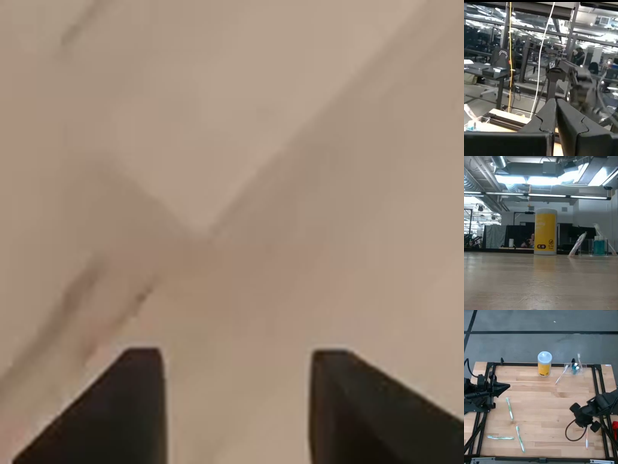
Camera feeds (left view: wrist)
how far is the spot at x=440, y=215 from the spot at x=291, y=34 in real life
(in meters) My estimate is 0.07 meters.
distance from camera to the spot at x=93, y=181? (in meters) Its depth is about 0.29 meters.
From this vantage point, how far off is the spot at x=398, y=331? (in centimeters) Roughly 29 centimeters from the viewpoint.
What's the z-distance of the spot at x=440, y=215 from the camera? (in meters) Close to 0.29 meters.
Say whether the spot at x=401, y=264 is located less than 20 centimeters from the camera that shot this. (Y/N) N
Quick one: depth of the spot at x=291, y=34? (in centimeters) 29 centimeters.
